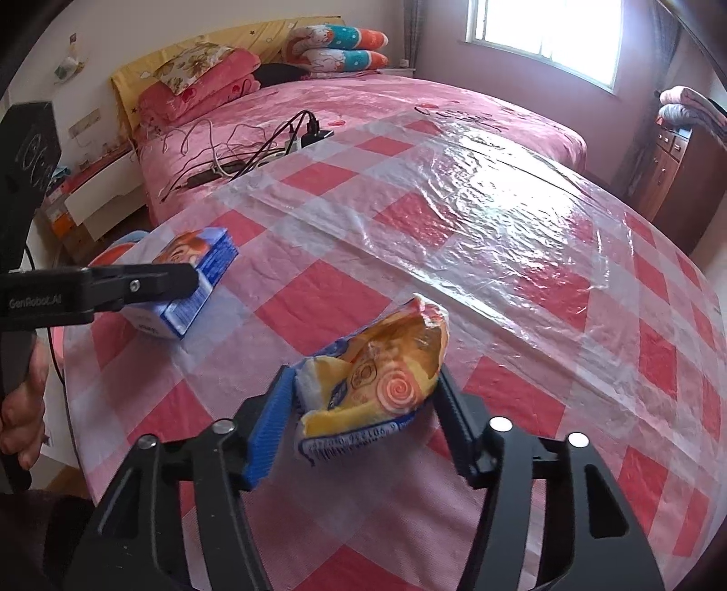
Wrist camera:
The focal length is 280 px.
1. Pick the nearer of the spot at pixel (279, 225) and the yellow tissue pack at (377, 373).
The yellow tissue pack at (377, 373).
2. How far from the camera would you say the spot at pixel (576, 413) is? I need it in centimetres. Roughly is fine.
11cm.
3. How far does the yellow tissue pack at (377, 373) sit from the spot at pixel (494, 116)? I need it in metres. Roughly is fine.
1.13m.
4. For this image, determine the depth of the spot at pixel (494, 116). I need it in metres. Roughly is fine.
0.81m.
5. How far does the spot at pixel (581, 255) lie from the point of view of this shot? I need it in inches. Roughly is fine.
7in.
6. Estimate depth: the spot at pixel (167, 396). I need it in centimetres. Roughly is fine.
12cm.
